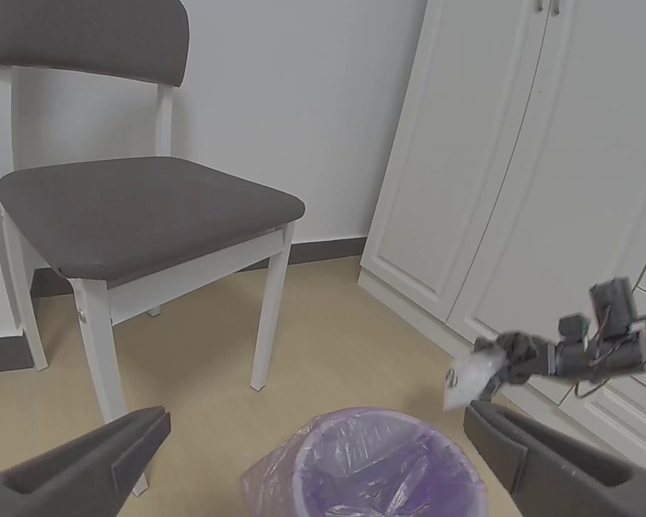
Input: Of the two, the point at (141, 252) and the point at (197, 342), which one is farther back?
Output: The point at (197, 342).
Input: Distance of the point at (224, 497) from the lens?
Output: 453 mm.
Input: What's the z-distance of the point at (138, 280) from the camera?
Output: 302 mm.
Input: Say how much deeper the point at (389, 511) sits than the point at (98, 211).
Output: 55 mm.
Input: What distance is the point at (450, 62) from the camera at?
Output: 834 mm.
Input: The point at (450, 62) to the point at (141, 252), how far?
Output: 967 mm.
